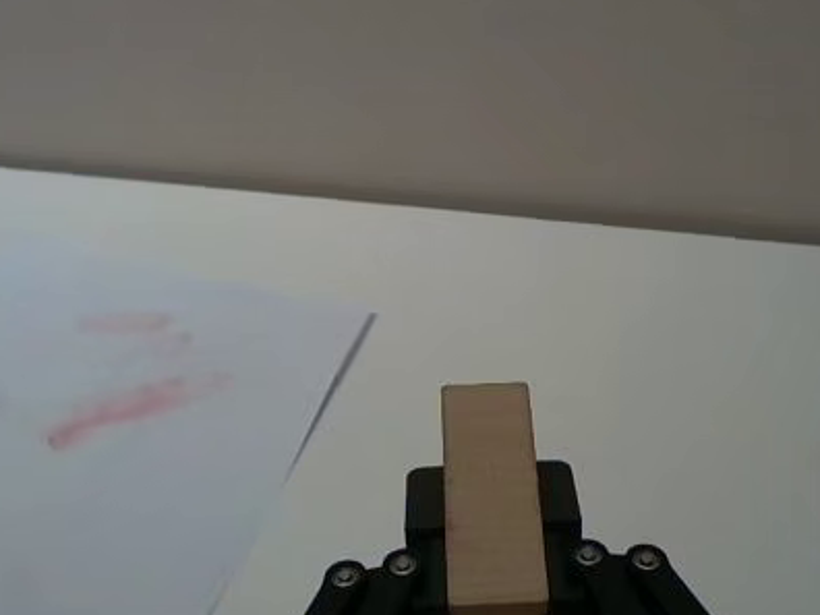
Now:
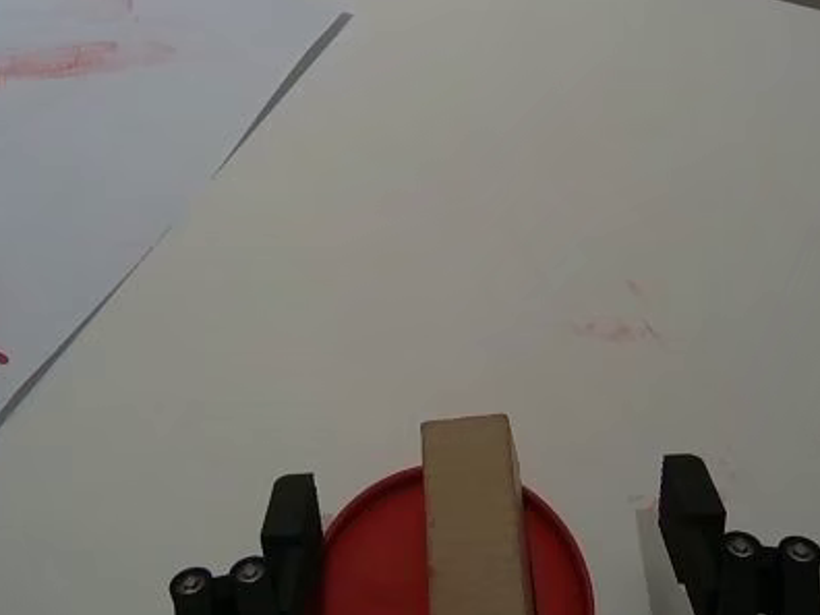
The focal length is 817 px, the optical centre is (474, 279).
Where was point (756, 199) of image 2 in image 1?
[753, 437]
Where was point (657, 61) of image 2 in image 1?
[645, 316]
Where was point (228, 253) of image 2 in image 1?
[302, 565]
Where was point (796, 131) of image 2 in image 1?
[777, 364]
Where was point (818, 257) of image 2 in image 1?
[818, 485]
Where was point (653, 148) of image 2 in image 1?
[655, 402]
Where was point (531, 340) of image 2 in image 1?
hidden
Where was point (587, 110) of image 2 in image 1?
[592, 375]
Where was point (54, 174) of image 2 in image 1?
[145, 512]
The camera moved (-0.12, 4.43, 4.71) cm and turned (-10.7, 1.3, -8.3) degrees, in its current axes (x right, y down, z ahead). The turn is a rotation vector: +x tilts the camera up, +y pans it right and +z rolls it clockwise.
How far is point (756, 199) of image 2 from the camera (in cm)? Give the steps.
In image 1: (753, 437)
Lens distortion: small
Corrected for the turn = (753, 437) rotated by (10.7, -1.3, 8.3) degrees = (712, 318)
Parallax in y = 318 - 199 = 119 px
Pixels from centre = 318 - 279 = 39 px
Depth = (focal length * move down - pixels from centre * move ahead) / parallax = (817 * 4.43 - 39 * 4.71) / 119 = (3619.31 - 183.69) / 119 = 3435.62 / 119 = 28.9 cm
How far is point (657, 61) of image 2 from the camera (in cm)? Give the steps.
In image 1: (645, 316)
Lens distortion: small
Corrected for the turn = (645, 316) rotated by (10.7, -1.3, 8.3) degrees = (631, 187)
Parallax in y = 187 - 61 = 126 px
Pixels from centre = 187 - 279 = -92 px
Depth = (focal length * move down - pixels from centre * move ahead) / parallax = (817 * 4.43 - (-92) * 4.71) / 126 = (3619.31 - (-433.32)) / 126 = 4052.63 / 126 = 32.2 cm
